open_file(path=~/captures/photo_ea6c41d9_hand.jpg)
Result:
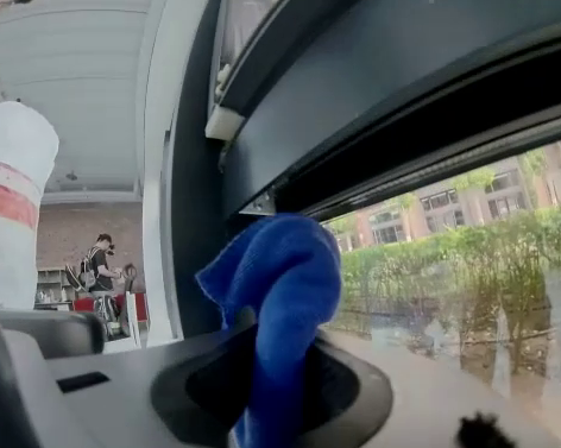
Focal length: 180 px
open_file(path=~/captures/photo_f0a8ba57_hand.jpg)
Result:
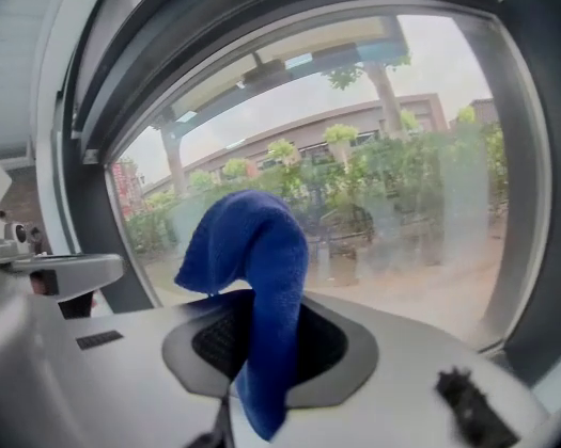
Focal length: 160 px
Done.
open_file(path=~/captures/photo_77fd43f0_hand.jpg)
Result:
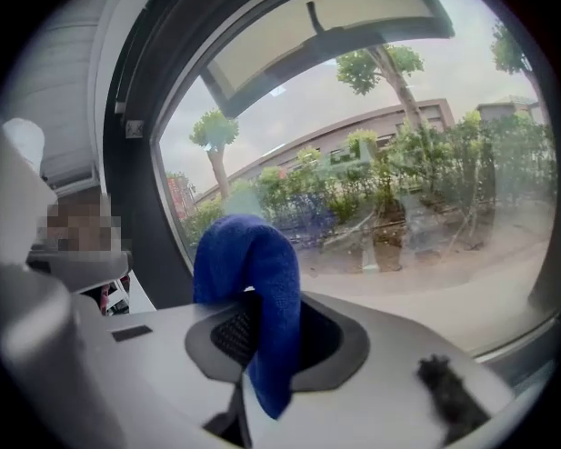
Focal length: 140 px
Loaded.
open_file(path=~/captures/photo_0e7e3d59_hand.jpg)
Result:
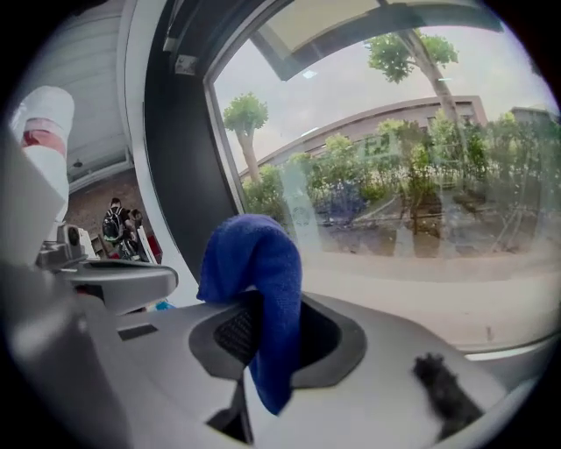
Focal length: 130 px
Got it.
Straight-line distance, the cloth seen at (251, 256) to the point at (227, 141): 245 mm.
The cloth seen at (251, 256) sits 83 mm from the camera.
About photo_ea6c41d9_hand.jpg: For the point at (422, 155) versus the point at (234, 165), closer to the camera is the point at (422, 155).
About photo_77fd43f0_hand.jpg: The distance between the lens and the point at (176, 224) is 288 mm.
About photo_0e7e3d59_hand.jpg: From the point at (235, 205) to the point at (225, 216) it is 28 mm.
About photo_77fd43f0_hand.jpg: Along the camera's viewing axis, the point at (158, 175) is 257 mm out.
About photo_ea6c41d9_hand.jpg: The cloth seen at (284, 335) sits 67 mm from the camera.
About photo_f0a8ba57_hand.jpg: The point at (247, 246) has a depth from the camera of 82 mm.
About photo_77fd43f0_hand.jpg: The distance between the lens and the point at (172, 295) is 265 mm.
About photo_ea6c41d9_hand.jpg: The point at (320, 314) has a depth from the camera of 74 mm.
